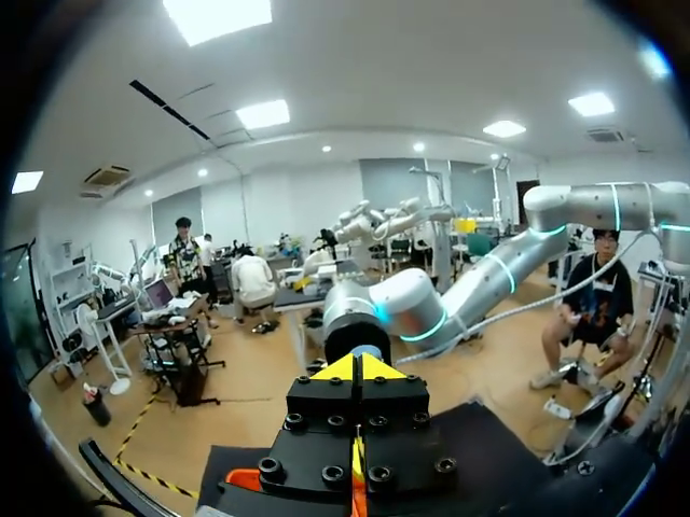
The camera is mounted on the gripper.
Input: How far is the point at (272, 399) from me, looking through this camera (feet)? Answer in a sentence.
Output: The point at (272, 399) sits 4.9 feet from the camera.
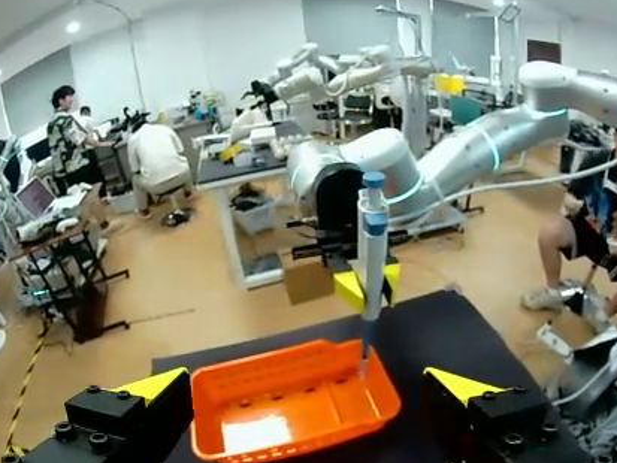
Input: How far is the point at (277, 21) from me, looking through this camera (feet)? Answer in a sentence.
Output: The point at (277, 21) sits 13.5 feet from the camera.
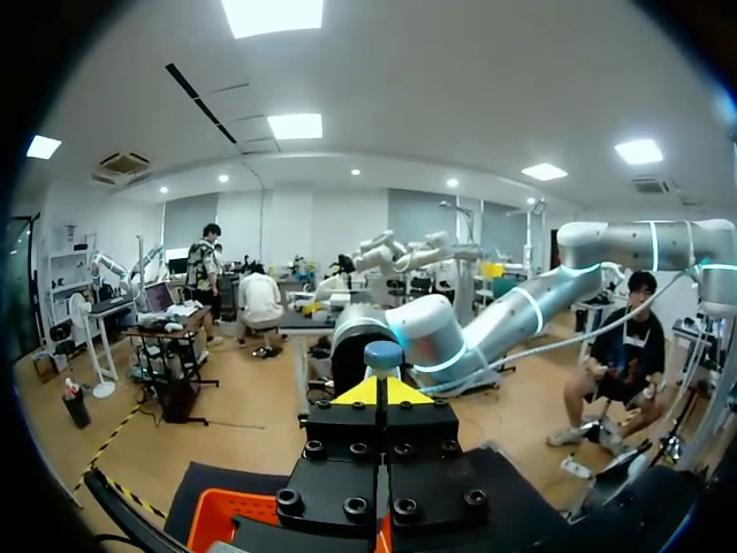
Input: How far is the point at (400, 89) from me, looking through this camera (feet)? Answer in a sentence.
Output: The point at (400, 89) sits 5.3 feet from the camera.
